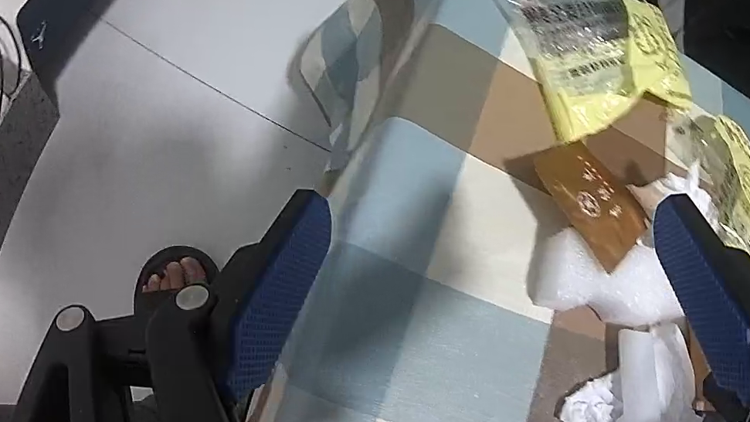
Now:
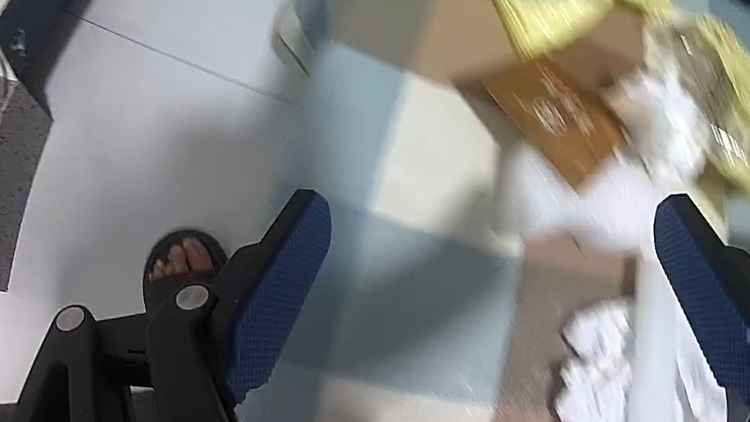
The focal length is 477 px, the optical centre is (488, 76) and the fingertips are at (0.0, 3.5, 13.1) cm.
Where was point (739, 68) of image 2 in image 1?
[745, 162]
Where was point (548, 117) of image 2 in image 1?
[585, 201]
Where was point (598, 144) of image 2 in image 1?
[625, 229]
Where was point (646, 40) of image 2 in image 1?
[667, 130]
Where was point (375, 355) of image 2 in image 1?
[415, 403]
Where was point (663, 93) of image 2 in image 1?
[683, 184]
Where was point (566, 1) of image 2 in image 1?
[603, 91]
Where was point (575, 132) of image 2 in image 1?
[606, 216]
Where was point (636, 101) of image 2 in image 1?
[658, 189]
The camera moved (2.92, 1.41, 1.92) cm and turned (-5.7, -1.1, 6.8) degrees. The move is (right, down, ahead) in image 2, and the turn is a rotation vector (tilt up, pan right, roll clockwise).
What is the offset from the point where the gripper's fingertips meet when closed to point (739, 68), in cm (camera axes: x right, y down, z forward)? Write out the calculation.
Match in image 1: (745, 162)
Lens distortion: too large to triangulate
Depth ≈ 27.5 cm
Right of the camera ≈ 16.1 cm
Down from the camera ≈ -0.5 cm
Offset = (right, down, depth) - fingertips = (16.1, -0.5, 27.5) - (0.0, 3.5, 13.1) = (16.1, -4.0, 14.4) cm
Between the fingers? no
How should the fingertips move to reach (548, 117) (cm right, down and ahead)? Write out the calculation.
Match in image 1: (585, 201)
Lens distortion: too large to triangulate
Depth ≈ 19.1 cm
Right of the camera = (x - centre x) × depth / focal length = (548 - 488) × 19.1 / 477 = 2.4 cm
Down from the camera = (y - centre y) × depth / focal length = (117 - 76) × 19.1 / 477 = 1.6 cm
Offset = (right, down, depth) - fingertips = (2.4, 1.6, 19.1) - (0.0, 3.5, 13.1) = (2.4, -1.9, 6.0) cm
Between the fingers? no
